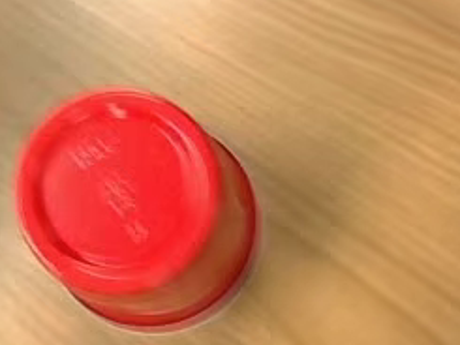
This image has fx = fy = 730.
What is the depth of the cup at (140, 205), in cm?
22.0
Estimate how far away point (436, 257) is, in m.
0.324
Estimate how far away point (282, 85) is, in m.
0.336
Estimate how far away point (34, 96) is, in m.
0.340
